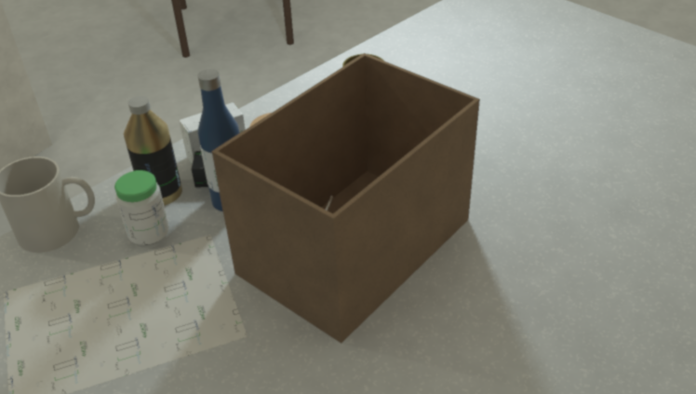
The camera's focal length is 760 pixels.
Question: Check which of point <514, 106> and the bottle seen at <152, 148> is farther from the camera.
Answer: Of the two, point <514, 106> and the bottle seen at <152, 148>, the farther is point <514, 106>.

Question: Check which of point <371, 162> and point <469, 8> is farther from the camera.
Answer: Of the two, point <371, 162> and point <469, 8>, the farther is point <469, 8>.

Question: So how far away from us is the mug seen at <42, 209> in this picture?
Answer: The mug seen at <42, 209> sits 108.9 centimetres from the camera.

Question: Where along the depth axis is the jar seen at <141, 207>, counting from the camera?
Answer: The estimated depth of the jar seen at <141, 207> from the camera is 108.6 centimetres.

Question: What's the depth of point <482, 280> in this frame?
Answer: Point <482, 280> has a depth from the camera of 106.2 centimetres.

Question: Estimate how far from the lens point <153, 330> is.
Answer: The picture puts point <153, 330> at a depth of 101.6 centimetres.

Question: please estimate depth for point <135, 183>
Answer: Point <135, 183> is at a depth of 109.2 centimetres.

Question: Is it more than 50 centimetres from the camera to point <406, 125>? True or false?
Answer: True

